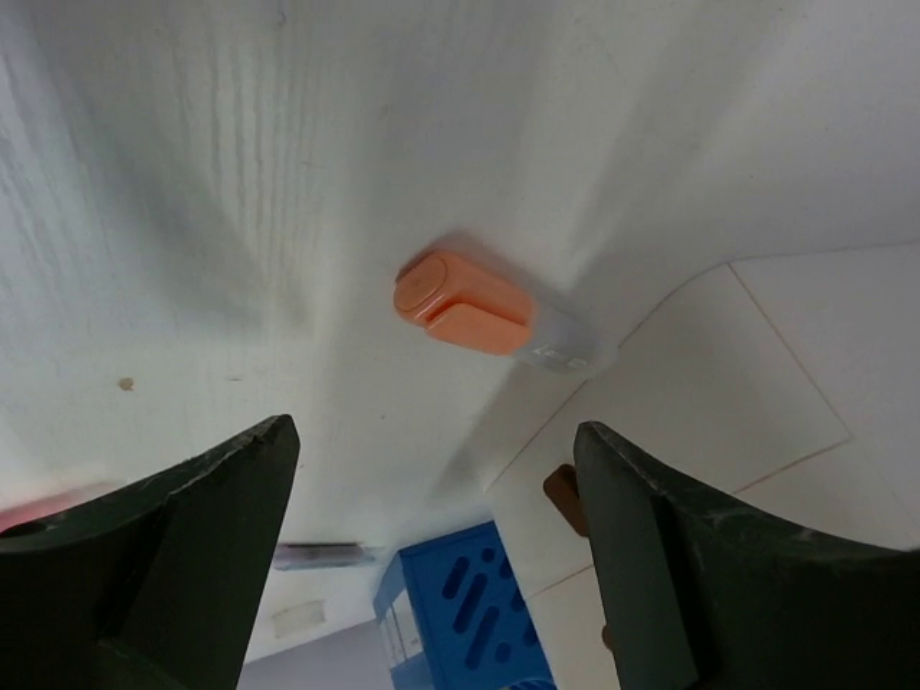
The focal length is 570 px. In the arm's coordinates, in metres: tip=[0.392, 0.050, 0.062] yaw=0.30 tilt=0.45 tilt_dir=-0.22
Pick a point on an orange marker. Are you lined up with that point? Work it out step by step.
Orange marker: at (473, 305)
Spot straight below the gripper: (378, 294)
Offset right in the image ≈ 0.024 m
Offset up in the image ≈ 0.002 m
Image right, in the arm's axes = (cos(yaw), sin(yaw)) = (cos(0.30), sin(0.30)) = (0.955, 0.296)
Image up, in the arm's axes = (-sin(yaw), cos(yaw)) = (-0.296, 0.955)
Move = offset right × image right + offset up × image up = 0.024 × (0.955, 0.296) + 0.002 × (-0.296, 0.955) = (0.022, 0.009) m
Target = tip + move = (0.392, 0.050) + (0.022, 0.009) = (0.414, 0.059) m
Distance to move = √(0.022² + 0.009²) = 0.024 m
Lined up (within 0.02 m)? 0.024 ≥ 0.02, so no
